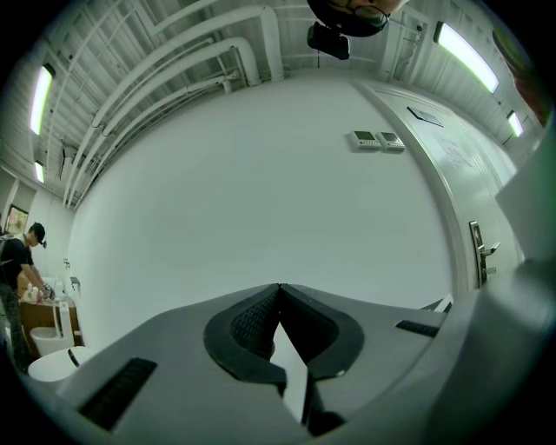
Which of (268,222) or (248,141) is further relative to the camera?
(248,141)

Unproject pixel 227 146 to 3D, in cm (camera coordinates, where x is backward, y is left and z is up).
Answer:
(-43.9, 19.0, 28.8)

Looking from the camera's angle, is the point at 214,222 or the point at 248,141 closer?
the point at 214,222

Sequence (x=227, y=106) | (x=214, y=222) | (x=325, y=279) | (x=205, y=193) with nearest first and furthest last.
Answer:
(x=325, y=279)
(x=214, y=222)
(x=205, y=193)
(x=227, y=106)

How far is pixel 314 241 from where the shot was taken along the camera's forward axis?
28.0 cm

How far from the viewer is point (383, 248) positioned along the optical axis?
0.823 feet

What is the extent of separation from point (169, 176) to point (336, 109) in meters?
0.783

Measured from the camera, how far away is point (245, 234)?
30.8 cm

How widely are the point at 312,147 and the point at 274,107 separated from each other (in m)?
0.357

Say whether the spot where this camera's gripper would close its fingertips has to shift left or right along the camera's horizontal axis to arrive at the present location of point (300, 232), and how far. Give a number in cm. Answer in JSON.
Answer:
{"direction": "right", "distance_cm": 4.3}

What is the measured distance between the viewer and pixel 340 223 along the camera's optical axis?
284 millimetres

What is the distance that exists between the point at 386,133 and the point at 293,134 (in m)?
0.364

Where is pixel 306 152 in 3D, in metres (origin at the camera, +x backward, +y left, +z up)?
(-0.371, -0.089, 0.215)

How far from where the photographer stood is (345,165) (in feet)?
1.105

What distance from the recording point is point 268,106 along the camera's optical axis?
1.697ft

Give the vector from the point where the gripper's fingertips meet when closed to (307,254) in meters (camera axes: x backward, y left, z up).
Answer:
(-0.163, -0.058, -0.015)

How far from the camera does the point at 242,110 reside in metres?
0.539

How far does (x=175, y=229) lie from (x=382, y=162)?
0.686 m

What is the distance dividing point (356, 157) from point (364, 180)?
0.087 meters

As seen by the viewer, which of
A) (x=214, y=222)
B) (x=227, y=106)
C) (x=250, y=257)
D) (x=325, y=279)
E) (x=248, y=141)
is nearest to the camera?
(x=325, y=279)

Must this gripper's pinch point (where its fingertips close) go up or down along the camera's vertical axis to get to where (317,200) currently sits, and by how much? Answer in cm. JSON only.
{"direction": "up", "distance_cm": 10.7}

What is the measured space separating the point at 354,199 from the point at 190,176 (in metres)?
0.536

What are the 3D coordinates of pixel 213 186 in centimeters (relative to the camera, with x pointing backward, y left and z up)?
(-37.8, 19.9, 11.2)

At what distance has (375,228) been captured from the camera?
268mm

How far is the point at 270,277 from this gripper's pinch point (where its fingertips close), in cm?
17.2

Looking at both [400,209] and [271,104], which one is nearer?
[400,209]

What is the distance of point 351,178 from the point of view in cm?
32.0
